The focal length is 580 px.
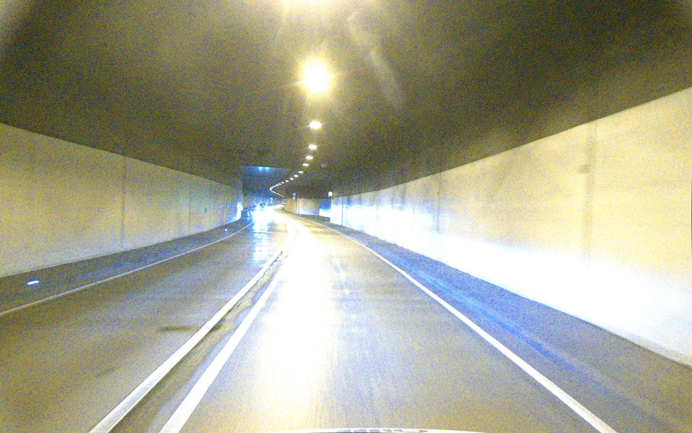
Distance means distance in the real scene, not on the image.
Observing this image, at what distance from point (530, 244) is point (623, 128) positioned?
3.42 metres

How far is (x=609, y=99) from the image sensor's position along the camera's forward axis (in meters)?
7.54

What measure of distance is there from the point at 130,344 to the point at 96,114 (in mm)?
9819

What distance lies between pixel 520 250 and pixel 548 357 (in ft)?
15.9

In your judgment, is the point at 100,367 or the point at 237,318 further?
the point at 237,318

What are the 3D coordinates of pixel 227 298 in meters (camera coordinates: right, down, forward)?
(-2.22, 1.46, 10.40)

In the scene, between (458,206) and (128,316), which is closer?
(128,316)

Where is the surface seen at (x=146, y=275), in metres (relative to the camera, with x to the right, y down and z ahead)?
(-4.93, 1.42, 13.94)

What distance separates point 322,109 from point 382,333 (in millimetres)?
14077

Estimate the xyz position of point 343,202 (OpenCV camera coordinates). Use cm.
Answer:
(-78, -97, 5426)

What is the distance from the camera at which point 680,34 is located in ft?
19.9

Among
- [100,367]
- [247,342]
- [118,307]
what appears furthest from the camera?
[118,307]

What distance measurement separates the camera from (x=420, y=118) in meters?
21.7

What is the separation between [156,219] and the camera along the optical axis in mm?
21016

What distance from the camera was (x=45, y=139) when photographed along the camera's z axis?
1231 centimetres

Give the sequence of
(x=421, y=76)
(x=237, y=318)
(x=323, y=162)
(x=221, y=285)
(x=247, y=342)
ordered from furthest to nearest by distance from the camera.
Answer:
(x=323, y=162)
(x=421, y=76)
(x=221, y=285)
(x=237, y=318)
(x=247, y=342)

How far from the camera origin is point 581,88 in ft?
27.7

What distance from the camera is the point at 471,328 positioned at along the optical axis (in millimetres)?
7790

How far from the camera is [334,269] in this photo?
15406 millimetres

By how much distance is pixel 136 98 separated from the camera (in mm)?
18192

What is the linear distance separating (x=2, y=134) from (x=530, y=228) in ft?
31.9

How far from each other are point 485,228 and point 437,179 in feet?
18.3

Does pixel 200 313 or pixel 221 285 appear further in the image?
pixel 221 285
